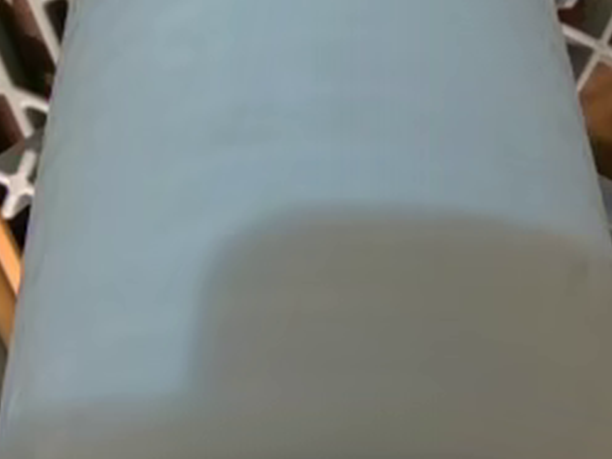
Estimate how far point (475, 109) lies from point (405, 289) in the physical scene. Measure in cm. 2.2 centimeters.
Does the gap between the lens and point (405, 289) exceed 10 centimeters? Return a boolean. False
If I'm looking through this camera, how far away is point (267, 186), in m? 0.072 meters.
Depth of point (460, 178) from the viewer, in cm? 7.5 centimeters.
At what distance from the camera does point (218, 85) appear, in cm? 7.9 centimeters.
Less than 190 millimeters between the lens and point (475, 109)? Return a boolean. True
